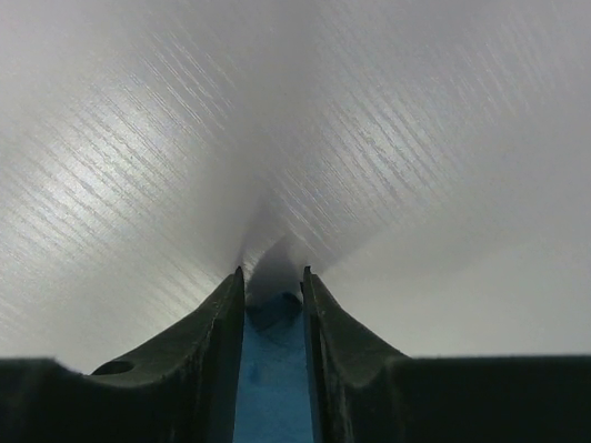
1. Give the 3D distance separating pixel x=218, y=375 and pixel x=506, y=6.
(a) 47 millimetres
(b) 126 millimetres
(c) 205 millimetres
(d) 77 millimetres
(b) 126 millimetres
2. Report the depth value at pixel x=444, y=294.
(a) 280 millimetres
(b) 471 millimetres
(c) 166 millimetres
(c) 166 millimetres
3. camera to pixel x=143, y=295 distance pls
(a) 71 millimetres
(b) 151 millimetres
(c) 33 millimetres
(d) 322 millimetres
(b) 151 millimetres
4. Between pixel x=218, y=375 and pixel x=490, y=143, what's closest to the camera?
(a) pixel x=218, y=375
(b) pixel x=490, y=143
(a) pixel x=218, y=375
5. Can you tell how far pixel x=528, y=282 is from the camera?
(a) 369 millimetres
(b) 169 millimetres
(b) 169 millimetres
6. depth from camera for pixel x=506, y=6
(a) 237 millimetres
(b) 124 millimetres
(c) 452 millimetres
(b) 124 millimetres
